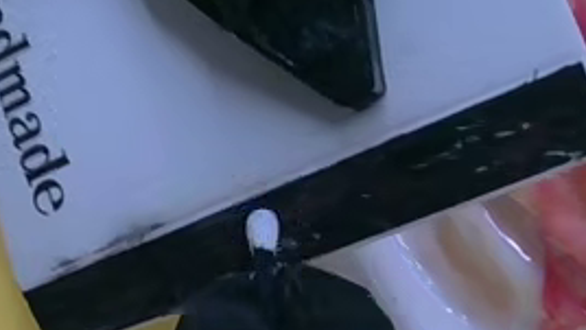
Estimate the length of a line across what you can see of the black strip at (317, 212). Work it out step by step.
Real span ≈ 1.0 cm
Opposite edges: (304, 177), (331, 249)
Apparent span = √((331 − 304)² + (249 − 177)²) = 77 px
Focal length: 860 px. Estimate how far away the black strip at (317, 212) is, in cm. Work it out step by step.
Distance = focal length × real span / apparent span = 860 × 1.0 / 77 = 11.2 cm
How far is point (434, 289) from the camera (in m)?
0.173
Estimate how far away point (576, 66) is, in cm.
10.3
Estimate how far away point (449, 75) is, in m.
0.105
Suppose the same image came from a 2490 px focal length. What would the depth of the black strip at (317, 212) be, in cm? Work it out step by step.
Distance = focal length × real span / apparent span = 2490 × 1.0 / 77 = 32.3 cm
